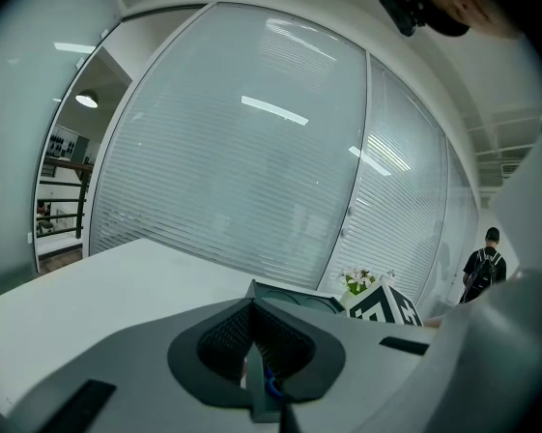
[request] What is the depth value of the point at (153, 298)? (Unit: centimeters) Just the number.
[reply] 22.5
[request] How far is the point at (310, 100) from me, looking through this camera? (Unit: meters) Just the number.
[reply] 0.573
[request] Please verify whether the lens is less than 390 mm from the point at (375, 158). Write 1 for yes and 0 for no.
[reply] 0
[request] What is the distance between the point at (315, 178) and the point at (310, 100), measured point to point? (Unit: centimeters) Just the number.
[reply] 37.8
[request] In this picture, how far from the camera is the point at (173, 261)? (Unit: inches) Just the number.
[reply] 16.2
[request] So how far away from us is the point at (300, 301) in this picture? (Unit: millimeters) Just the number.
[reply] 329
